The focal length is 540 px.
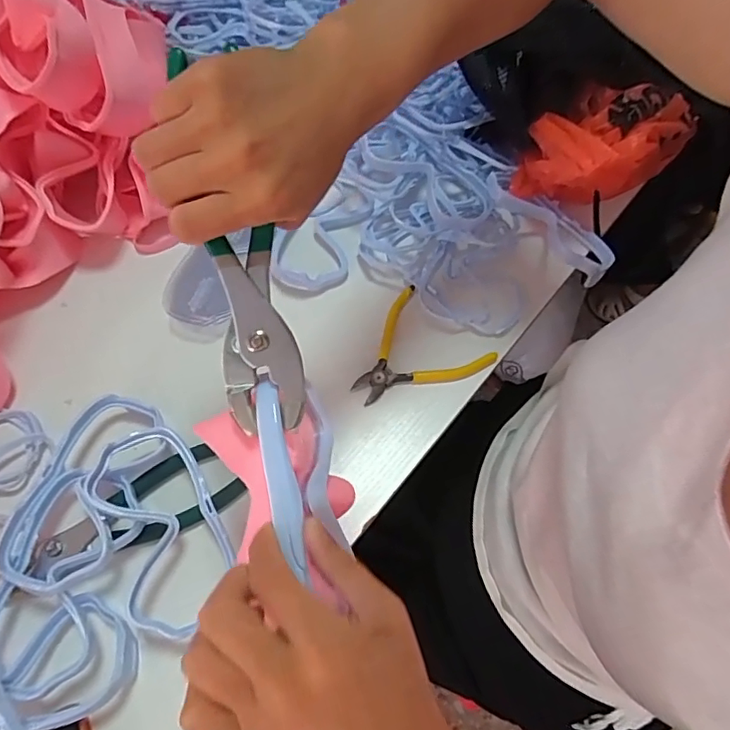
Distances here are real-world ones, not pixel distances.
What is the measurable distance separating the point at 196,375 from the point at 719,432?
41.6cm

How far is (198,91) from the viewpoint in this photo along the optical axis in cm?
23.9

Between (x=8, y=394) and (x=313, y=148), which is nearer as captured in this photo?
(x=313, y=148)

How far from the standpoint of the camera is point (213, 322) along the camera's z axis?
48.3cm

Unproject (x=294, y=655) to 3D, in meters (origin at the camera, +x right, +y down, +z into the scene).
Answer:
(-0.029, 0.118, 0.218)

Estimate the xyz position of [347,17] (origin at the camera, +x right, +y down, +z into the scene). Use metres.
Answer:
(-0.009, -0.174, 0.269)

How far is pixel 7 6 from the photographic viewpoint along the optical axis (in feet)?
1.436

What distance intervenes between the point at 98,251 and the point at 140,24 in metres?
0.211

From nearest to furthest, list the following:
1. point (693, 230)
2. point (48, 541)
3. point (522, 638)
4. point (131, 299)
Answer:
1. point (48, 541)
2. point (522, 638)
3. point (131, 299)
4. point (693, 230)

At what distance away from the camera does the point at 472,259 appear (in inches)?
20.67

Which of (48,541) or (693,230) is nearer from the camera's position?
(48,541)

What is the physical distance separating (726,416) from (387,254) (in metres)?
0.340

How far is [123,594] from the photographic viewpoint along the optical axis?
1.292 feet

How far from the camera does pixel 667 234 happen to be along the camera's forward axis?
1560 mm

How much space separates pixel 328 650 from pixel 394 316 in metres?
0.335

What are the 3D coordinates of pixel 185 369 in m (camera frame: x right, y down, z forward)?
(-0.168, 0.004, 0.504)

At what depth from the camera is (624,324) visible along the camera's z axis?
30.9 centimetres

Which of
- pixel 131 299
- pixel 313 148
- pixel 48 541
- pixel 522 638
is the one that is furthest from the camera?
pixel 131 299

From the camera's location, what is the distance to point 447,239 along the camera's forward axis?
0.532 metres

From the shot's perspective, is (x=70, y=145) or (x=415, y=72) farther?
(x=70, y=145)

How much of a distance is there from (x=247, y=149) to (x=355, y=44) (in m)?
0.081

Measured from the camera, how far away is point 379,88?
0.275 meters

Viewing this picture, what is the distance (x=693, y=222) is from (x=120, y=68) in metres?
1.577
